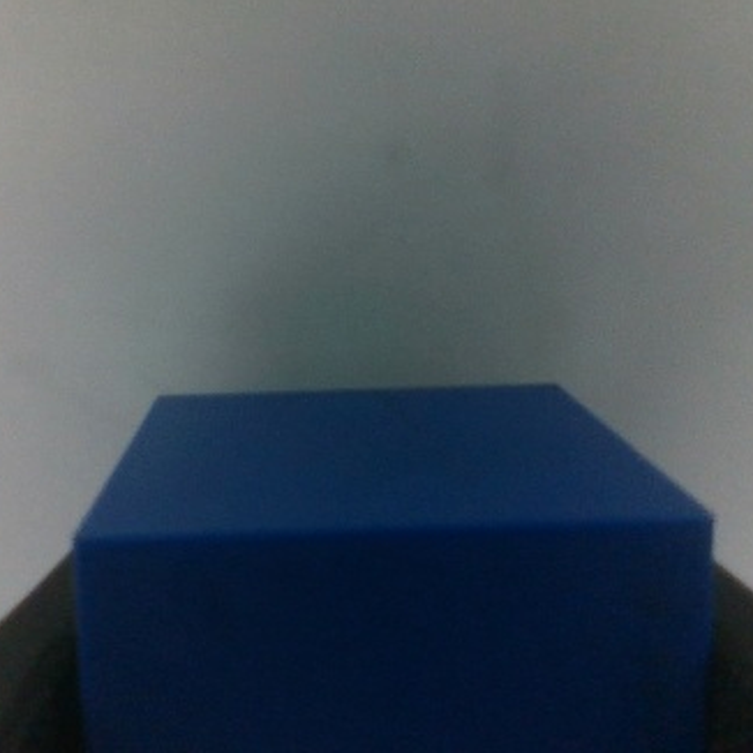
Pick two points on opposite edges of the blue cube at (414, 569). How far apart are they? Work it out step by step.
True span: about 5.7 cm
Opposite edges: (75, 569), (712, 569)
Span in the image = 712 - 75 = 637 px
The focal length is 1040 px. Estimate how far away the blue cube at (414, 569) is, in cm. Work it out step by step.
Depth = focal length * true span / span in the image = 1040 * 5.7 / 637 = 9.3 cm
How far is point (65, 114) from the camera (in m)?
0.144
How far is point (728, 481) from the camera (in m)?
0.156
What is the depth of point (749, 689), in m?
0.081
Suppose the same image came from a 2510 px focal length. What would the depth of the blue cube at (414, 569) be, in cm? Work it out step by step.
Depth = focal length * true span / span in the image = 2510 * 5.7 / 637 = 22.5 cm
